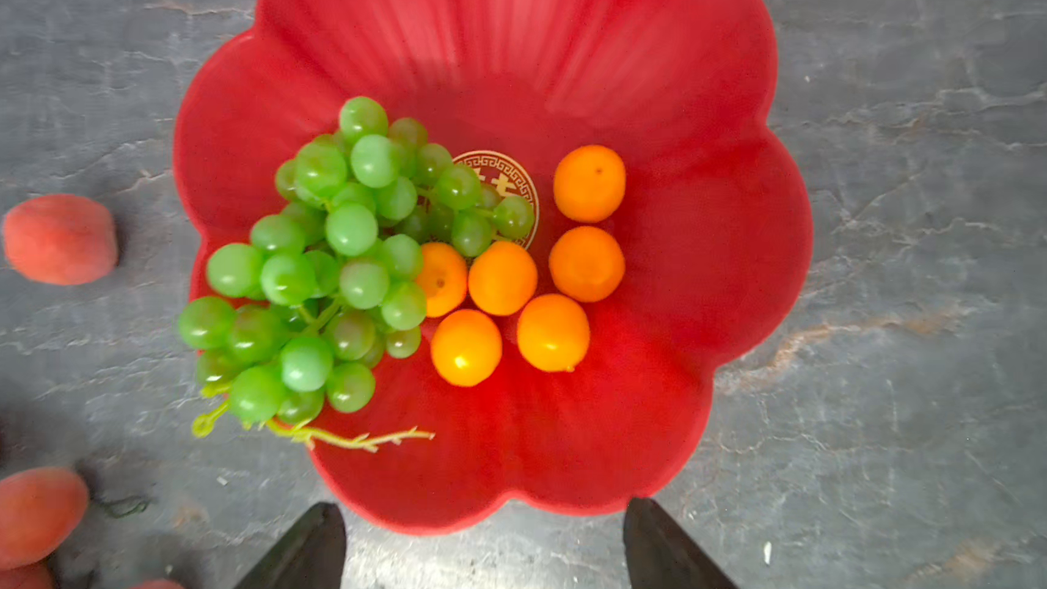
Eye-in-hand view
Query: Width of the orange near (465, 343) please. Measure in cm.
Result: Maybe 3.2 cm.
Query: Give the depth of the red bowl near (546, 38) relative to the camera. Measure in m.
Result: Approximately 0.197 m.
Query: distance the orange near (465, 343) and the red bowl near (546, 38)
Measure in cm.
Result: Estimated: 14.2 cm.
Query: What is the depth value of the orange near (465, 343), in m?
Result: I'd estimate 0.182 m.
